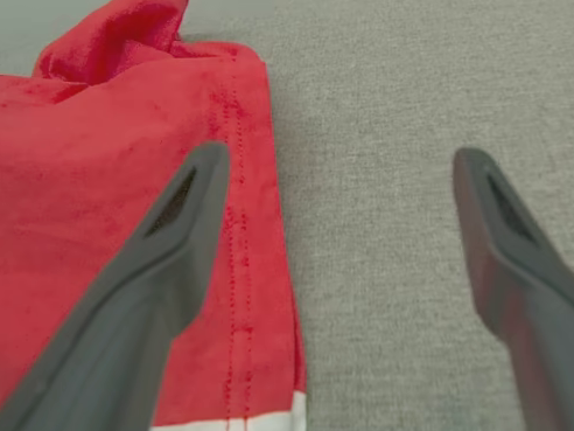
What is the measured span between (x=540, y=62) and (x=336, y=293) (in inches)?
5.72

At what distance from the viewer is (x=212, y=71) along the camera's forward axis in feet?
0.72

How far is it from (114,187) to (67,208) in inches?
0.61

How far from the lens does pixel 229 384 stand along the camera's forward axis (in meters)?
0.17

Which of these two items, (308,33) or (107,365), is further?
(308,33)

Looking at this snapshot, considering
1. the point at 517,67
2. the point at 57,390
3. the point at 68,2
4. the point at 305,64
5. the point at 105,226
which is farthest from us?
the point at 68,2

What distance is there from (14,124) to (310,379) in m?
0.13

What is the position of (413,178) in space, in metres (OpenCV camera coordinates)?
(0.048, -0.014, 0.212)

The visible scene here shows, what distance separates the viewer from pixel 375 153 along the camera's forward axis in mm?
227

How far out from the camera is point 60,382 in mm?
69

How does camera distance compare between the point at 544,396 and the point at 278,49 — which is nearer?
the point at 544,396

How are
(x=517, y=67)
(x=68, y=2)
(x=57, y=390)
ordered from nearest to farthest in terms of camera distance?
(x=57, y=390) < (x=517, y=67) < (x=68, y=2)

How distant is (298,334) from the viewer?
0.585ft

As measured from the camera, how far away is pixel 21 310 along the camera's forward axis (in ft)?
0.60

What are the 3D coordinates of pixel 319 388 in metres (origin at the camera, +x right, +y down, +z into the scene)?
(0.010, 0.048, 0.171)

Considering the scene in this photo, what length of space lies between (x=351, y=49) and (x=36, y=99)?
149 millimetres

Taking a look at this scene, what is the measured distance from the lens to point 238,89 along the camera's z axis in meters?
0.21

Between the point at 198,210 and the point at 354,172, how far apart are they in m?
0.14

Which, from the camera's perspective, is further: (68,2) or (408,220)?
(68,2)

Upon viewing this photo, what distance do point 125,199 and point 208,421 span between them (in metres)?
0.07

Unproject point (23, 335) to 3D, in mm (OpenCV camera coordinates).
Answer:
(-76, 34, 181)

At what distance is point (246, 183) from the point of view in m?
0.20

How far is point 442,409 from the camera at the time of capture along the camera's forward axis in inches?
6.20
